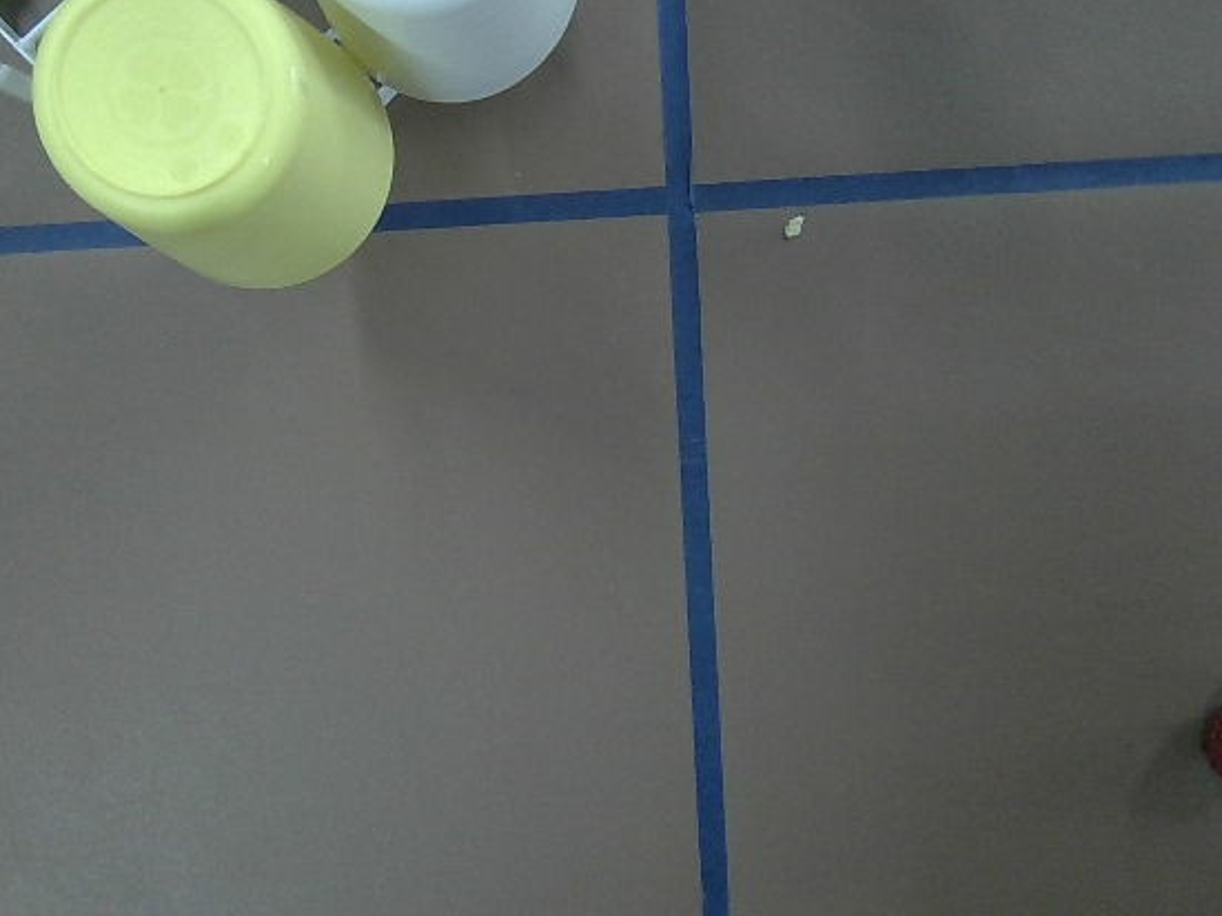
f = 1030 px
Question: What's the physical length of the yellow cup @ x=200, y=116?
Answer: 3.7 inches

Question: How wide should I open the fingers to get around the yellow cup @ x=200, y=116?
Answer: 2.3 inches

Question: Estimate how far from the lens the yellow cup @ x=200, y=116 is.
Answer: 8.4 inches

